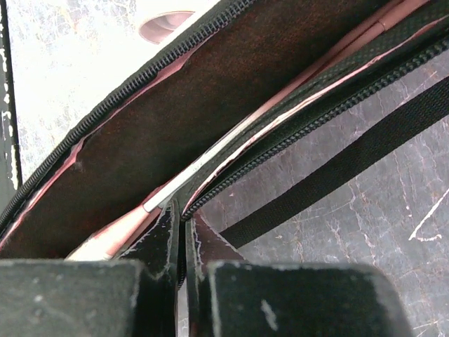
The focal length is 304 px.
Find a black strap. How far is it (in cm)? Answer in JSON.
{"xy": [353, 154], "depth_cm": 26.5}
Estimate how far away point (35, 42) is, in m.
0.309
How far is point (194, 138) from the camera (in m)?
0.149
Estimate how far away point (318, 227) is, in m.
0.273
